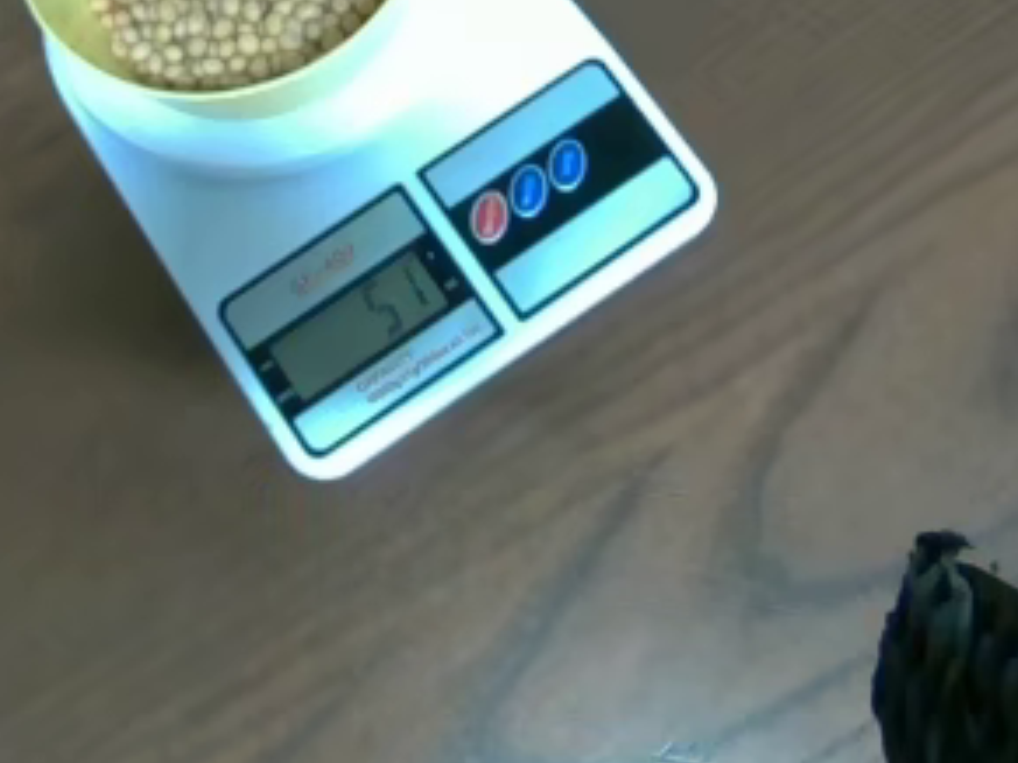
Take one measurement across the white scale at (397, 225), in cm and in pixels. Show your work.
Actual span ≈ 15.2 cm
Opposite edges: (172, 279), (580, 8)
Span in the image = √((580 - 172)² + (279 - 8)²) = 490 px
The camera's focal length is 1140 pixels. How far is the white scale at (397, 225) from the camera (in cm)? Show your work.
Depth = focal length × actual span / span in the image = 1140 × 15.2 / 490 = 35.4 cm
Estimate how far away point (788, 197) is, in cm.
35.2
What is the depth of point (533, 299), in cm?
33.6
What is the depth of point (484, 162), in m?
0.345
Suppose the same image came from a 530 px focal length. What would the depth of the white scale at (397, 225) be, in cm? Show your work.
Depth = focal length × actual span / span in the image = 530 × 15.2 / 490 = 16.4 cm
